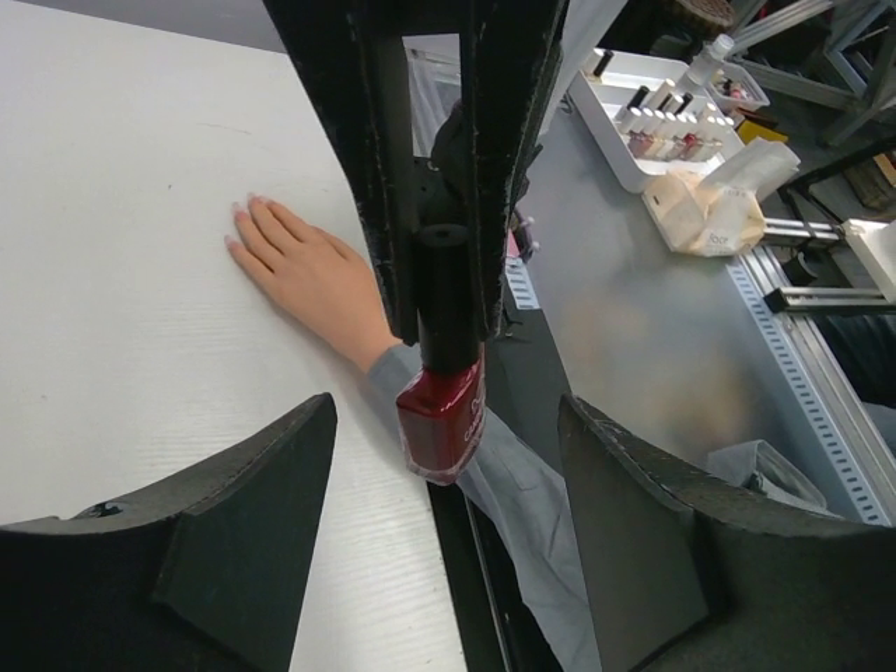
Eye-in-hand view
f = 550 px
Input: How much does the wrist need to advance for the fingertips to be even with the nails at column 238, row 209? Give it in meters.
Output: Roughly 0.329 meters.
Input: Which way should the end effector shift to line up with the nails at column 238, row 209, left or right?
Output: Left, as far as I can tell.
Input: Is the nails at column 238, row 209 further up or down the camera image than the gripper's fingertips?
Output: The nails at column 238, row 209 is further up in the camera image.
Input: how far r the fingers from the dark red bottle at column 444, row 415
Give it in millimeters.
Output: approx 12 millimeters
